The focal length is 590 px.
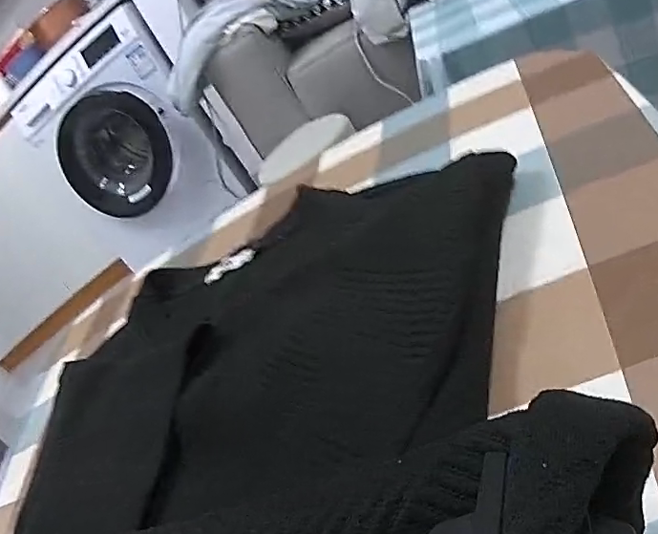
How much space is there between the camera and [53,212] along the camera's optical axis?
2.357 m

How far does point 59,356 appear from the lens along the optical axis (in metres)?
0.659

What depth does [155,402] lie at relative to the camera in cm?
38.5

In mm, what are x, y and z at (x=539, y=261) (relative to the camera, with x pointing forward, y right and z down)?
(280, 104, -4)

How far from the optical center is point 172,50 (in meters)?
1.970

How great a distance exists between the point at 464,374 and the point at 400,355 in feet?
0.121

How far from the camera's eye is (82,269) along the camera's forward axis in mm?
2538

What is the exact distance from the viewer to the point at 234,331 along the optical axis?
38.7 cm

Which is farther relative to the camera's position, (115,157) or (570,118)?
(115,157)

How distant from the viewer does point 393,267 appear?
12.70 inches

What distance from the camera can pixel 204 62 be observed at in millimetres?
1746

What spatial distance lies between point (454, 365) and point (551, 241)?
8.8cm

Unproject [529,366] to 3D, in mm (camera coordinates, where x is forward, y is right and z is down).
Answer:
(235, 84, 42)

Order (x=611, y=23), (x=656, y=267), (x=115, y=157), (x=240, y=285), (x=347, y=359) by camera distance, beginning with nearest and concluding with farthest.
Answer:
(x=656, y=267)
(x=347, y=359)
(x=240, y=285)
(x=611, y=23)
(x=115, y=157)

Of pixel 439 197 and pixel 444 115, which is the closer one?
pixel 439 197

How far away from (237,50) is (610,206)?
1626mm

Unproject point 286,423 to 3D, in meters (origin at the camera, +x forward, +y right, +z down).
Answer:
(0.294, -0.024, 0.078)

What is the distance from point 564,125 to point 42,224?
8.190 ft

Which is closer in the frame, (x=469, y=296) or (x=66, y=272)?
(x=469, y=296)

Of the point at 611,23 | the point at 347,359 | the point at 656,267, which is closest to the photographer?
the point at 656,267

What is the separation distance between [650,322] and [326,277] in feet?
0.649

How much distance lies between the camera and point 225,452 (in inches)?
12.22

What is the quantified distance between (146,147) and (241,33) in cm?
64.4
